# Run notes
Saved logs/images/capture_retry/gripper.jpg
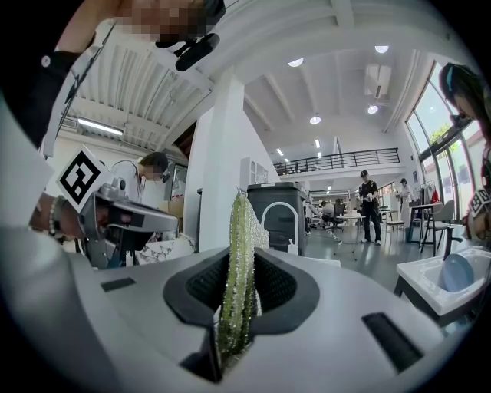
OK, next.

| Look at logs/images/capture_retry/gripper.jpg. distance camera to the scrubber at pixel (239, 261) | 7.3 cm |
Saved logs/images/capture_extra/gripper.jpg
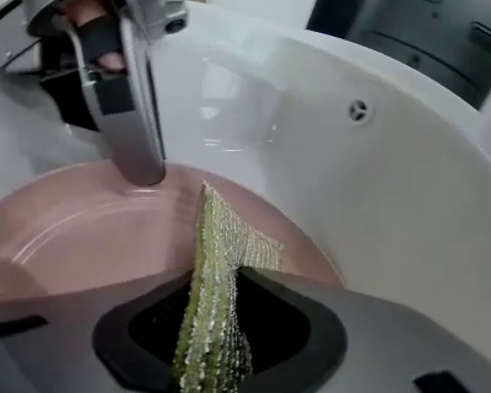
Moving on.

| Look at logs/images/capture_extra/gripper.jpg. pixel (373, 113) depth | 12.2 cm |
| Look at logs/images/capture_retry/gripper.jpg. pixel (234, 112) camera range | 98.6 cm |
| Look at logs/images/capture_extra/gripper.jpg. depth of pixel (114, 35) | 5.6 cm |
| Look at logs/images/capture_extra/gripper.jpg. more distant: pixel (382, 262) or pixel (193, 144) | pixel (193, 144) |
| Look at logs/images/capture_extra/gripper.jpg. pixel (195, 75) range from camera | 16.8 cm |
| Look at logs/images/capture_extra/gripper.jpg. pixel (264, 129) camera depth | 22.2 cm |
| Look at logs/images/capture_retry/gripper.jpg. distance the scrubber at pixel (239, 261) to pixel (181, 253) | 100.4 cm |
